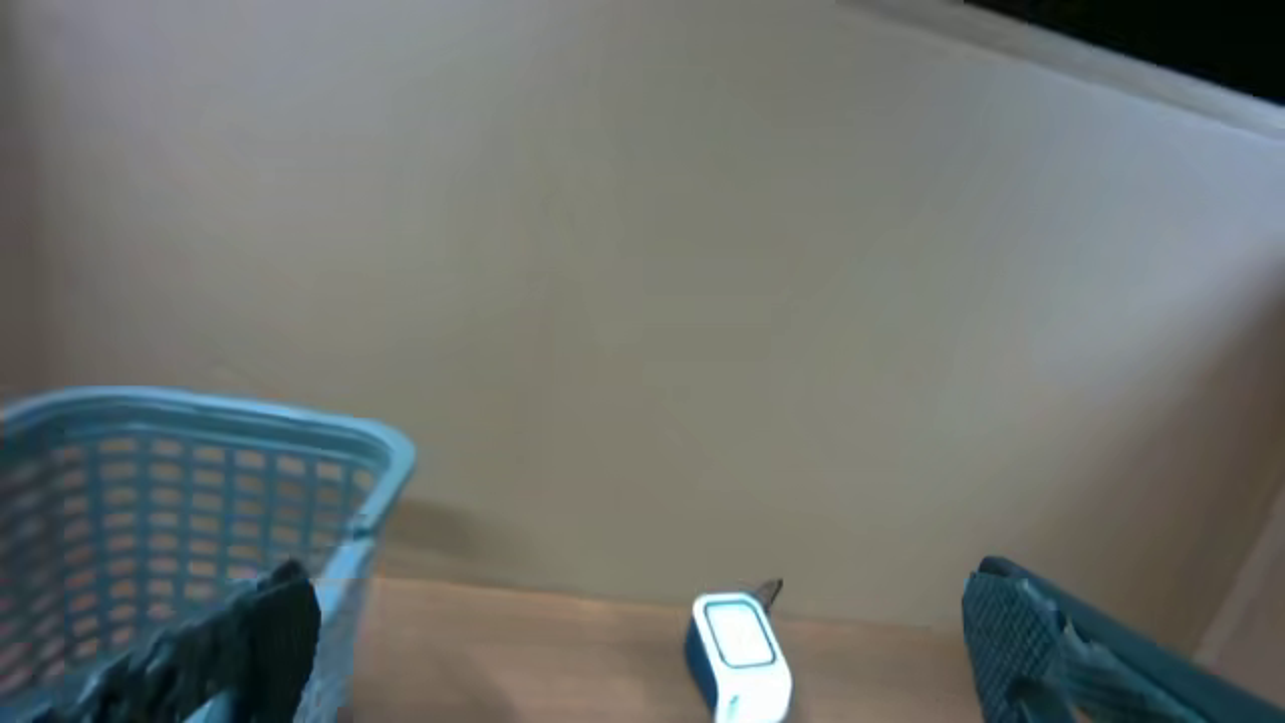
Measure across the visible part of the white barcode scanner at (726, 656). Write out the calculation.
Real span ≈ 10.2 cm
Edges: (688, 660), (780, 651)
Span in the image = √((780 - 688)² + (660 - 651)²) = 92 px
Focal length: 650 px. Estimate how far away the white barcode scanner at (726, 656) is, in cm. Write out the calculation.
Distance = focal length × real span / span in the image = 650 × 10.2 / 92 = 72.1 cm
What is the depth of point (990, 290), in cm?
76.6
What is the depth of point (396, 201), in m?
0.674
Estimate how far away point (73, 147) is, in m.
0.631
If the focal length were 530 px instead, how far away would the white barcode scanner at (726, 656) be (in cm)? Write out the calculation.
Distance = focal length × real span / span in the image = 530 × 10.2 / 92 = 58.8 cm
